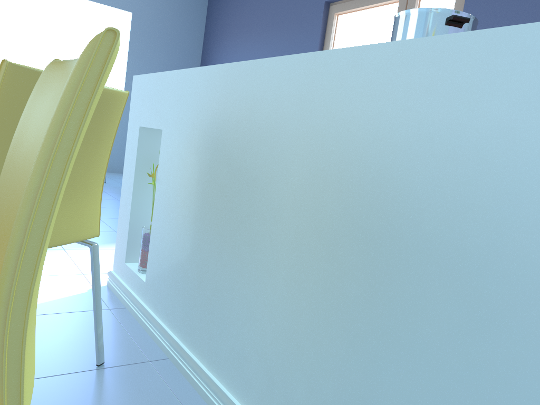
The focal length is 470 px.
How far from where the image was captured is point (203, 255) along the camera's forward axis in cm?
118

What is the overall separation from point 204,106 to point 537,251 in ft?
2.94

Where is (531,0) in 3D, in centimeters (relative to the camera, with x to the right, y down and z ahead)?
(152, -118, 272)

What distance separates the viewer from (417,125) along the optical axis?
0.66 metres

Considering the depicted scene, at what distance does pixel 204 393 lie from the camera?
3.65 ft

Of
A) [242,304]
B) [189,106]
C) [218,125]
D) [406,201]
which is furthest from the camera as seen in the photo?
[189,106]

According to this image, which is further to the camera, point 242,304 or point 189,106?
point 189,106

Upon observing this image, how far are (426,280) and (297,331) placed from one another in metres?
0.31

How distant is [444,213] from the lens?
0.62 meters

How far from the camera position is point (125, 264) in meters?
1.68

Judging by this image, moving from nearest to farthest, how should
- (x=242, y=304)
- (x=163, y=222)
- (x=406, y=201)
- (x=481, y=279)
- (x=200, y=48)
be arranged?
(x=481, y=279) < (x=406, y=201) < (x=242, y=304) < (x=163, y=222) < (x=200, y=48)

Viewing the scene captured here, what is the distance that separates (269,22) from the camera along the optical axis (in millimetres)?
4978

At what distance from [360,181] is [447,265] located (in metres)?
0.20

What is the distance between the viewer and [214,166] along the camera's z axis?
1.16m

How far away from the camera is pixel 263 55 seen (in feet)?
16.5

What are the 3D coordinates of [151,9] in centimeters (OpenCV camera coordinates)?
(-148, -241, 582)

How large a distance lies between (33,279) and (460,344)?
0.50 metres

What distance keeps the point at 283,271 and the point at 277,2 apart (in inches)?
179

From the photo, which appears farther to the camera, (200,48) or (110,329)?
(200,48)

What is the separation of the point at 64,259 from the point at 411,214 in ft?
5.87

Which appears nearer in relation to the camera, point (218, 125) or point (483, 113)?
point (483, 113)

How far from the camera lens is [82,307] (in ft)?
5.12

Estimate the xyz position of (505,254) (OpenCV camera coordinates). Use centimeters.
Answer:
(28, 6, 55)
